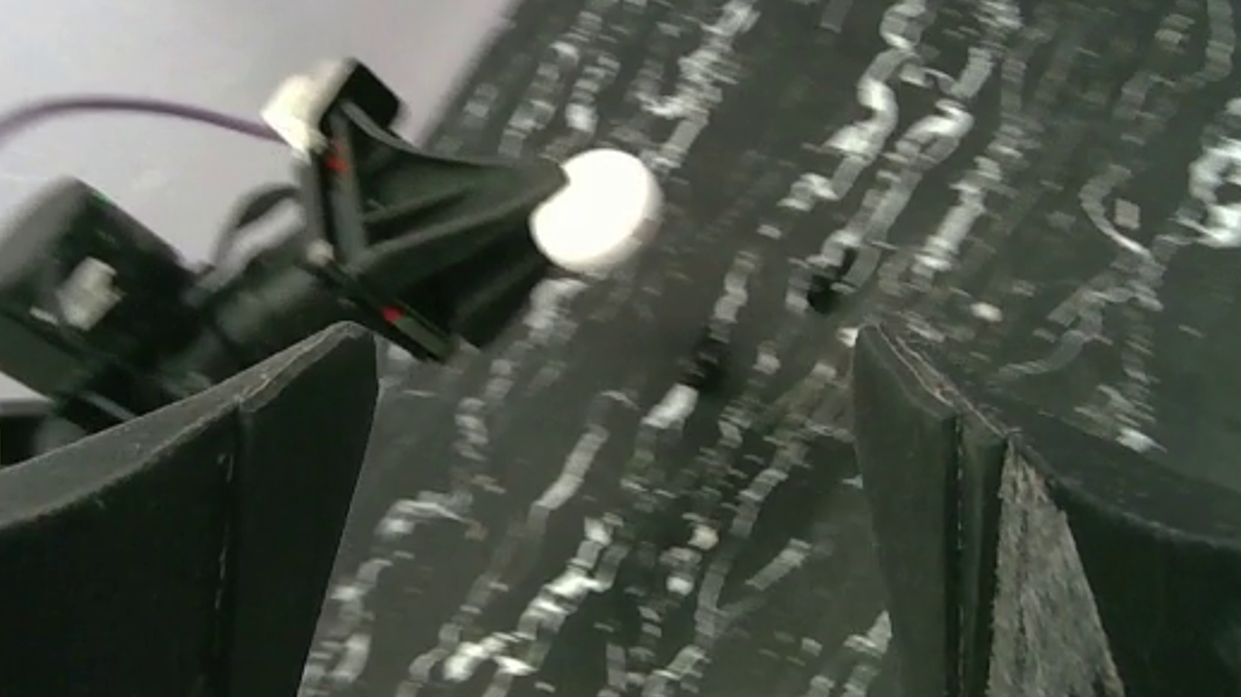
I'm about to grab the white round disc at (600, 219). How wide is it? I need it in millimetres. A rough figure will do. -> 36 millimetres.
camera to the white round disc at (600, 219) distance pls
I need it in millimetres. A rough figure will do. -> 346 millimetres.
